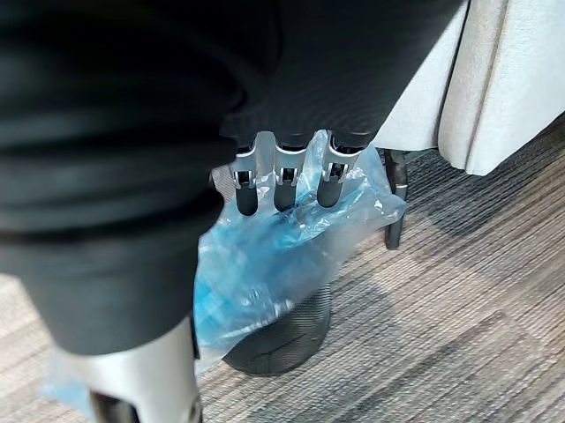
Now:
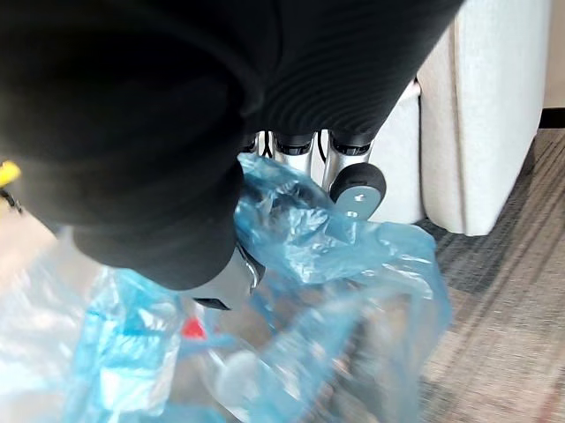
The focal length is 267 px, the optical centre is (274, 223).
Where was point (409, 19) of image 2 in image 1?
on the gripper
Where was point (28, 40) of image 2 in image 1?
on the gripper
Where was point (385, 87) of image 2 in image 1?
on the gripper
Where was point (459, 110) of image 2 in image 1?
[509, 17]
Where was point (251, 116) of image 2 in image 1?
on the gripper
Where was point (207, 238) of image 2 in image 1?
on the gripper
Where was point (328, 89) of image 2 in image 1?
on the gripper
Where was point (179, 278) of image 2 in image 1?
on the gripper
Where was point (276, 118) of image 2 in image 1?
on the gripper
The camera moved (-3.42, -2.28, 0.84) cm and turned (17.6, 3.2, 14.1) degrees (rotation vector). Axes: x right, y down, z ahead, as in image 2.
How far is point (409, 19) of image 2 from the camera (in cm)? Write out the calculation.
Match in image 1: it moves with the camera, so can't triangulate
Depth ≈ 4.6 cm
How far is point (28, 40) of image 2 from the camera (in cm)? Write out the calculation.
Match in image 1: it moves with the camera, so can't triangulate
Depth ≈ 3.4 cm
